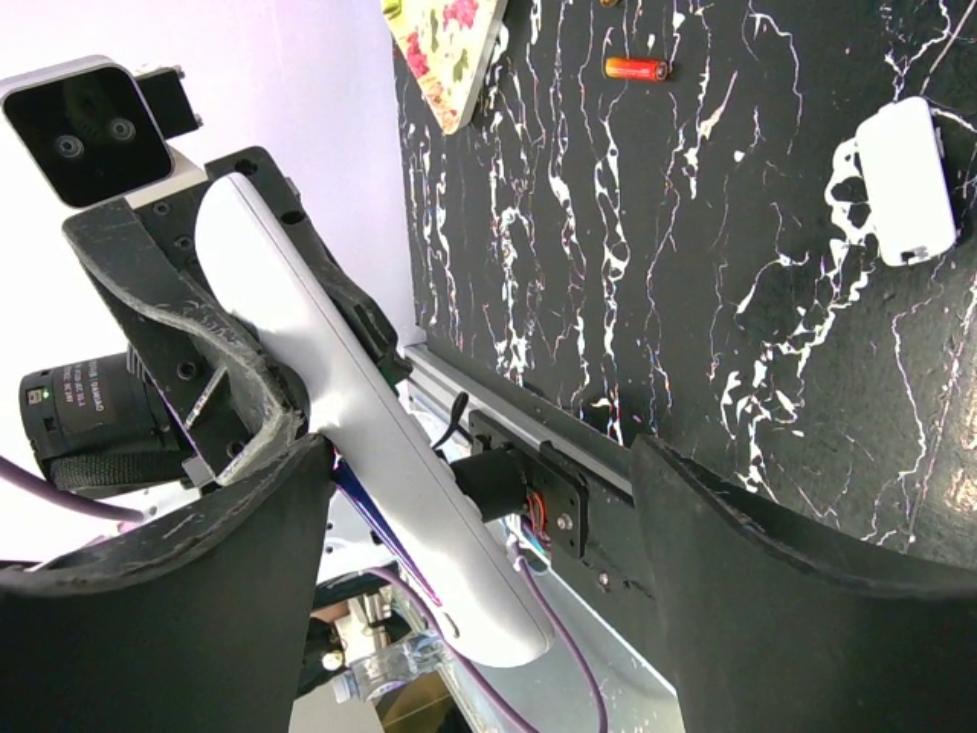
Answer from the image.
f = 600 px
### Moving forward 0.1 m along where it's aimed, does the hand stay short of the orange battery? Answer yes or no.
yes

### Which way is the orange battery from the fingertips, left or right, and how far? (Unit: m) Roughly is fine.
right 0.08 m

